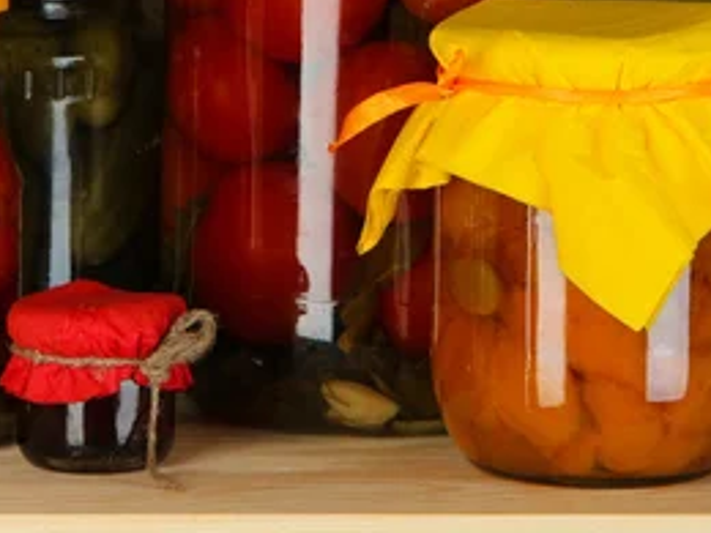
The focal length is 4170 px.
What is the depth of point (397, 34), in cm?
144.6
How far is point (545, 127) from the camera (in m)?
1.35
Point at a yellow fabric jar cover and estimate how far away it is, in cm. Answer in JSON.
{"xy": [605, 135], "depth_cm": 134.9}
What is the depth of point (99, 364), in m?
1.39
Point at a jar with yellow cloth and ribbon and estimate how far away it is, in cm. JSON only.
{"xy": [600, 228], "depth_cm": 134.5}
